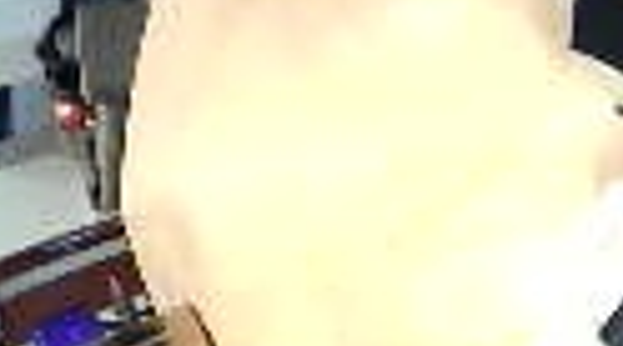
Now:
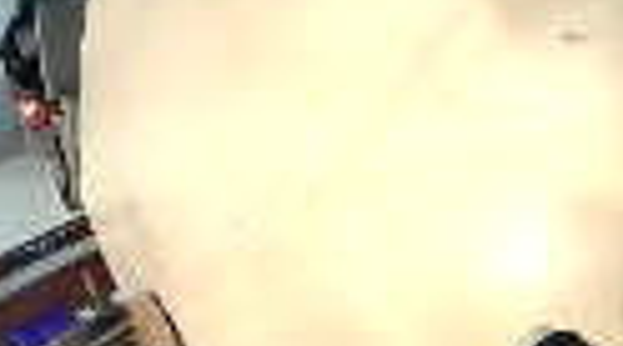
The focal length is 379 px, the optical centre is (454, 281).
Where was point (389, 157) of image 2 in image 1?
[455, 217]
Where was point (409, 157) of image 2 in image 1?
[473, 219]
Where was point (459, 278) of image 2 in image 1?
[510, 324]
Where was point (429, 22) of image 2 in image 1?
[501, 106]
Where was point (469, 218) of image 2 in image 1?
[524, 275]
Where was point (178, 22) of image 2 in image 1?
[245, 60]
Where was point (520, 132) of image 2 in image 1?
[574, 209]
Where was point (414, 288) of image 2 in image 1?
[467, 330]
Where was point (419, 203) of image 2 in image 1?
[479, 258]
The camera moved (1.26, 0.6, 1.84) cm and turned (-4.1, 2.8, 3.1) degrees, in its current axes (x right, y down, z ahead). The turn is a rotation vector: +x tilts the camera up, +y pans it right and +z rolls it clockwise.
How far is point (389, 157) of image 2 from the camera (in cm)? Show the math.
Match in image 1: (455, 217)
Lens distortion: small
Corrected for the turn = (455, 217) rotated by (4.1, -2.8, -3.1) degrees = (432, 189)
Parallax in x = 432 − 389 = 43 px
Pixels from centre = 432 − 454 = -22 px
Depth = (focal length × move right − pixels from centre × move ahead) / parallax = (379 × 1.26 − (-22) × 1.84) / 43 = (477.54 − (-40.48)) / 43 = 518.02 / 43 = 12.0 cm
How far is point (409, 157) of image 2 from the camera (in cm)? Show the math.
Match in image 1: (473, 219)
Lens distortion: small
Corrected for the turn = (473, 219) rotated by (4.1, -2.8, -3.1) degrees = (450, 190)
Parallax in x = 450 − 409 = 41 px
Pixels from centre = 450 − 454 = -4 px
Depth = (focal length × move right − pixels from centre × move ahead) / parallax = (379 × 1.26 − (-4) × 1.84) / 41 = (477.54 − (-7.36)) / 41 = 484.9 / 41 = 11.8 cm
